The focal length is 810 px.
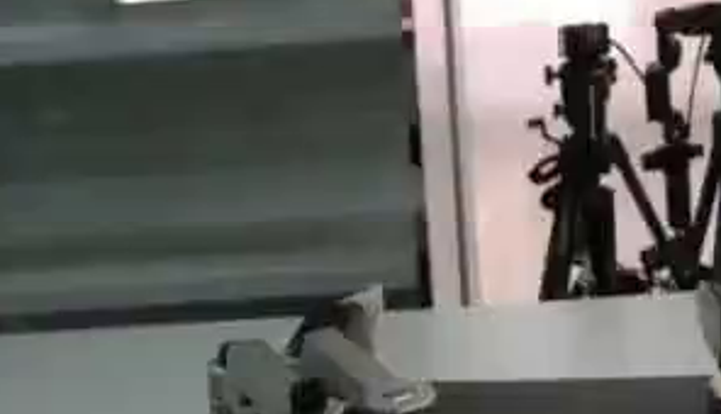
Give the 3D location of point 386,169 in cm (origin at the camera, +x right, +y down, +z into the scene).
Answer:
(5.3, -7.2, 153.7)

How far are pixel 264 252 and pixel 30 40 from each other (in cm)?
45.5

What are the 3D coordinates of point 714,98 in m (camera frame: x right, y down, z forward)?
(0.597, -0.181, 1.277)

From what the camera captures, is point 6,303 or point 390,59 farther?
point 390,59

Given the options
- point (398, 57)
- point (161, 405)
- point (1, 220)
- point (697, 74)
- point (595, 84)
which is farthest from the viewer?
point (1, 220)

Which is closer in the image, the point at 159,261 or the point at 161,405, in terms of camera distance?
the point at 161,405

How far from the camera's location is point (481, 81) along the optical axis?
5.358 ft

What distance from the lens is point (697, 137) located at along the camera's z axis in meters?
1.26

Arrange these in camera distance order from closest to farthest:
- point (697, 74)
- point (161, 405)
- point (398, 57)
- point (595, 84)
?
point (161, 405) → point (595, 84) → point (697, 74) → point (398, 57)

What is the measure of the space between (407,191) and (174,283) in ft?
1.53

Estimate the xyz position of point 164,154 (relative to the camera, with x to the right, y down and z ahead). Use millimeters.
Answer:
(-357, -102, 1620)

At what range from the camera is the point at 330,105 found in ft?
5.06

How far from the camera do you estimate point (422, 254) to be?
105.9 cm

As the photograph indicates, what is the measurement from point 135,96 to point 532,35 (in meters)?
0.78

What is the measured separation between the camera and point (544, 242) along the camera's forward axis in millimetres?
1647

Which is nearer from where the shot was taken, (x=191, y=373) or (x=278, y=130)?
(x=191, y=373)

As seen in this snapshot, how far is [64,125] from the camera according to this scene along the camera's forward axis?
1.65 m

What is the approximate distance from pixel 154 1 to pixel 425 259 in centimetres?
86.3

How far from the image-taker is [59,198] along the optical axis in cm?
167.3

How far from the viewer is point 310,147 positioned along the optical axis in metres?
1.56

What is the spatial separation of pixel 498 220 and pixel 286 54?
534 mm

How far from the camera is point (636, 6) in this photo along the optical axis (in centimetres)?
160.8

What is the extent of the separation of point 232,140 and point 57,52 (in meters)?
0.41
